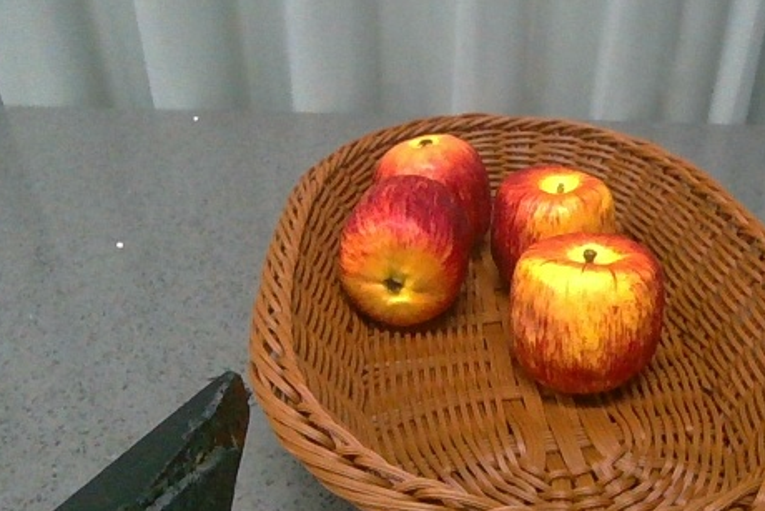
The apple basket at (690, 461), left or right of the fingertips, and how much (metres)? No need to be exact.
0.08 m right
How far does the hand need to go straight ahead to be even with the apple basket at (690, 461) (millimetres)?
Approximately 104 mm
